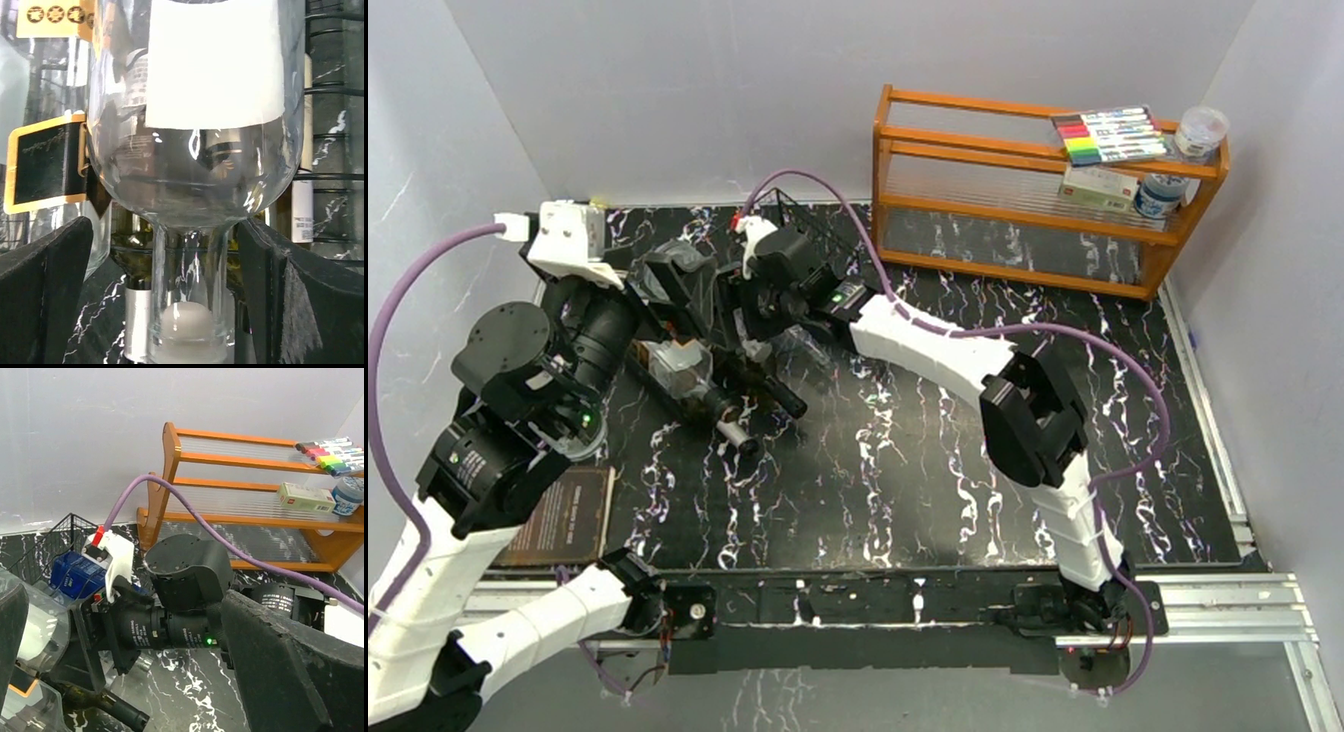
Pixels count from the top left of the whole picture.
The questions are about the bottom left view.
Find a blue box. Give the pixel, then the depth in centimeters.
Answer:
(77, 577), 59.2 centimeters

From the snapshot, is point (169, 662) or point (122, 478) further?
point (122, 478)

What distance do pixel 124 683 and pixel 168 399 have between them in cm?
56.2

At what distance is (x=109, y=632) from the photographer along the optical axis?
1.107 feet

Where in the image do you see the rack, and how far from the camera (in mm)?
[59,531], 760 mm

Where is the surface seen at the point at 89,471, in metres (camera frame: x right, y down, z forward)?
(-0.209, -0.178, 0.721)

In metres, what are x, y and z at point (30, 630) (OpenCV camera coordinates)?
(-0.215, 0.114, 0.438)

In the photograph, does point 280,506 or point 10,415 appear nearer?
point 10,415

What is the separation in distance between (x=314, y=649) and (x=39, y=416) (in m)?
0.655

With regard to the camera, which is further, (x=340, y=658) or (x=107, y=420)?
(x=107, y=420)

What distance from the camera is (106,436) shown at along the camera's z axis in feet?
2.232

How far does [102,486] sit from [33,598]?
382 mm

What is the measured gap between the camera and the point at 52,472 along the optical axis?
2.243ft

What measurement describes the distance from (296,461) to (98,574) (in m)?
0.419

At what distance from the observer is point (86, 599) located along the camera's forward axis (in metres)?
0.324

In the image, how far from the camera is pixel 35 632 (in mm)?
437

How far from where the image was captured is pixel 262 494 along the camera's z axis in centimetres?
80.0

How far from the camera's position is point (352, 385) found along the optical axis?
0.850m

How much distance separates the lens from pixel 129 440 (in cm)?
70.9
